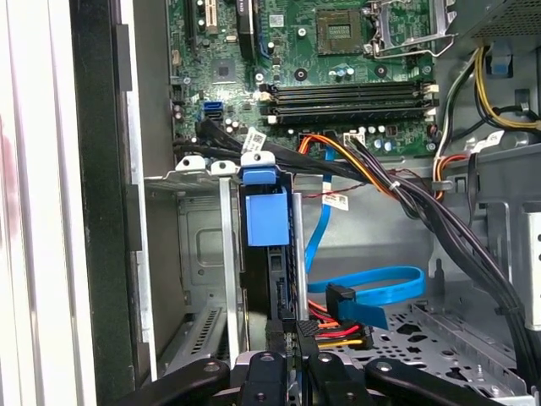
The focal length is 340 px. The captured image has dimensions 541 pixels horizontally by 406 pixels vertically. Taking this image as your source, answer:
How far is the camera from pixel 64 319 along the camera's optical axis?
33.0 centimetres

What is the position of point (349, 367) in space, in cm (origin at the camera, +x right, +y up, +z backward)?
(2.7, -5.4, -11.3)

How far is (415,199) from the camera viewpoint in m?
0.26

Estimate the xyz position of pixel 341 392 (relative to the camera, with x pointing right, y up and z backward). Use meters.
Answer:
(0.020, -0.049, -0.088)

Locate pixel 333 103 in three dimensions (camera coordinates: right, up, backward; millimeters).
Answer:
(59, 94, -304)

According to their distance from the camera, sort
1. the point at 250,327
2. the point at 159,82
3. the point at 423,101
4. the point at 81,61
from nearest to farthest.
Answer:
1. the point at 81,61
2. the point at 250,327
3. the point at 159,82
4. the point at 423,101

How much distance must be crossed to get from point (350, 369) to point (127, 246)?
11.0 centimetres

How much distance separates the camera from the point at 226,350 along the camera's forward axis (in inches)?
9.30

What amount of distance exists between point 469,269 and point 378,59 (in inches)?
8.14

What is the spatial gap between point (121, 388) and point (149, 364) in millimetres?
15

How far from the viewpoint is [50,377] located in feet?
1.08

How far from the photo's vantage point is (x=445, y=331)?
25.9 centimetres

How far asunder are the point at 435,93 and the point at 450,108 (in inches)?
0.87

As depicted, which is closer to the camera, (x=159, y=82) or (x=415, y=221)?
(x=159, y=82)

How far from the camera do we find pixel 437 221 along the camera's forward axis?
9.08 inches

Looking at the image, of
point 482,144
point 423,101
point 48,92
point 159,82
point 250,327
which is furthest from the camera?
point 48,92

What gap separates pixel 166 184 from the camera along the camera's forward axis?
219 millimetres

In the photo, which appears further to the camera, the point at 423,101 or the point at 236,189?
the point at 423,101

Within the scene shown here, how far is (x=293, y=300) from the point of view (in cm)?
18.2

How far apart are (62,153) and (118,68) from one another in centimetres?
21.7

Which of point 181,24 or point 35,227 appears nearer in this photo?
point 181,24

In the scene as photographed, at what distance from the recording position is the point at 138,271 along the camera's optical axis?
16.1 cm

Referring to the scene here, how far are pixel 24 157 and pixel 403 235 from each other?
1.257ft
